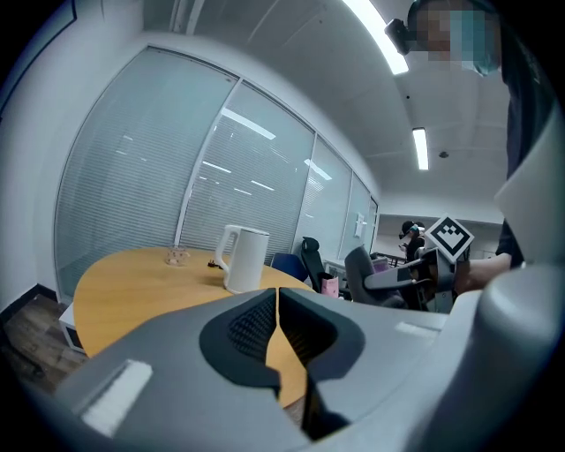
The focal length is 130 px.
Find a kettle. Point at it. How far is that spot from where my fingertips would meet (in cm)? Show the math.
Where the fingertips would meet: pixel (290, 285), depth ≈ 11.0 cm
Kettle: pixel (241, 258), depth ≈ 47.0 cm
Ahead = object depth - fingertip depth = 47.0 - 11.0 = 36.0 cm
Right of the fingertips ≈ -15.5 cm
Down from the fingertips ≈ 7.1 cm
Distance = sqrt(ahead^2 + right^2 + down^2) = sqrt(36.0^2 + (-15.5)^2 + 7.1^2) = 39.8 cm
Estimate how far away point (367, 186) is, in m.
2.739
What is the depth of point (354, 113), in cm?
190.8
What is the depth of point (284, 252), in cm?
140.8
